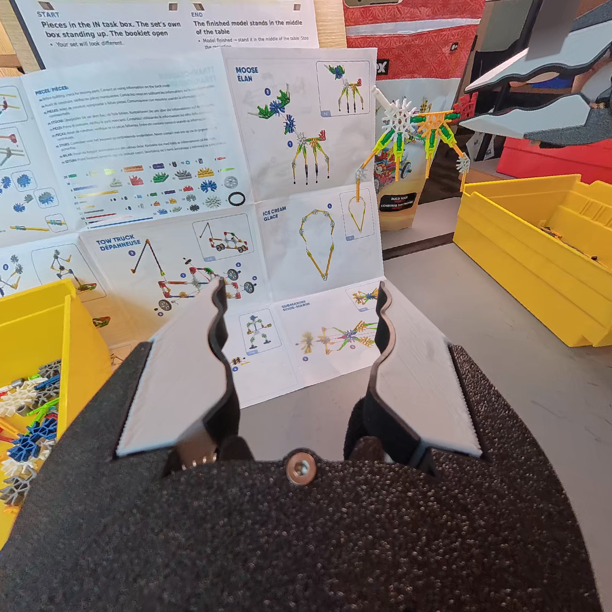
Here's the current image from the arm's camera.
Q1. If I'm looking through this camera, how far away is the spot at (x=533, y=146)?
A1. 506 mm.

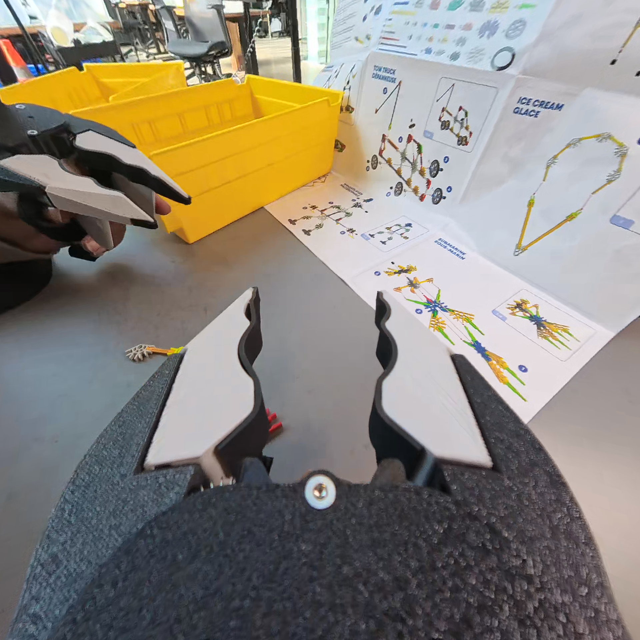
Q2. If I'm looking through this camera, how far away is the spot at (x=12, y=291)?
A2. 261 mm.

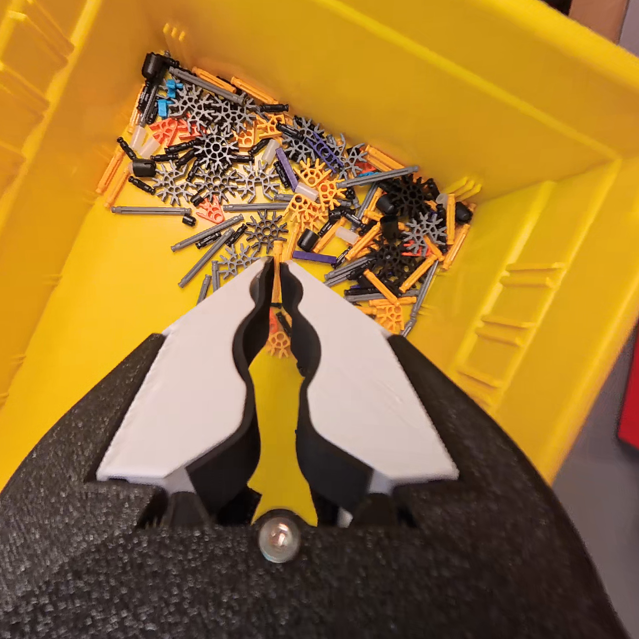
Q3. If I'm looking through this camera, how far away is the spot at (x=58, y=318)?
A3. 182 mm.

